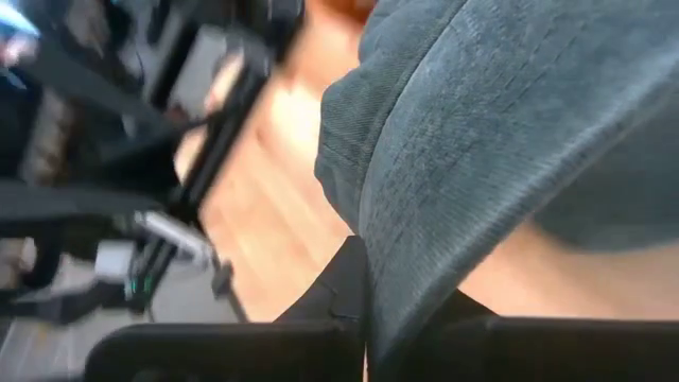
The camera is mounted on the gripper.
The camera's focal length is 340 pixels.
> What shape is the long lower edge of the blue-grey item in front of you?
It is a smooth, gentle curve.
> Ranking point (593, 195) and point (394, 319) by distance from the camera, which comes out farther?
Point (593, 195).
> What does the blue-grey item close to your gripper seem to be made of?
Woven fabric
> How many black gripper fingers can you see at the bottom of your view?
Two
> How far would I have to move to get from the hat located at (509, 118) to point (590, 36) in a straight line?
Approximately 1.9 centimetres.
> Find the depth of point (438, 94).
Approximately 8.4 centimetres.
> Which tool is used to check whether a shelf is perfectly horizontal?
A spirit level
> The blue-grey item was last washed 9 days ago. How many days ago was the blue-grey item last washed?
9 days
